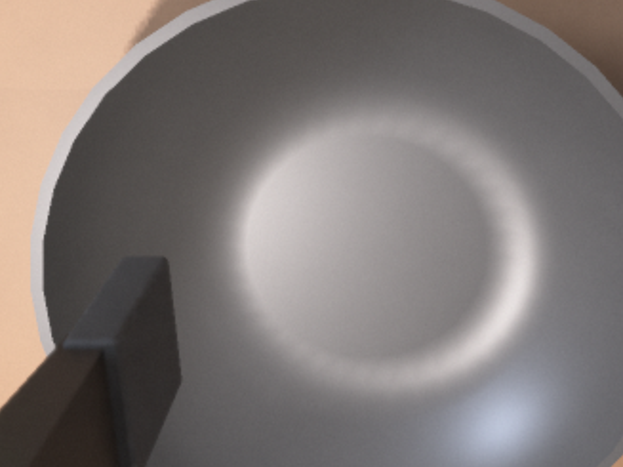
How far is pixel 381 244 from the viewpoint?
280 mm

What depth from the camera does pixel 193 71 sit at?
0.250 meters

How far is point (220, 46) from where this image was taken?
0.245 m

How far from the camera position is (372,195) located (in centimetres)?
27.5

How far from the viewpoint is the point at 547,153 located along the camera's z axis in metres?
0.257

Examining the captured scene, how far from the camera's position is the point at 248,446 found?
0.292 metres
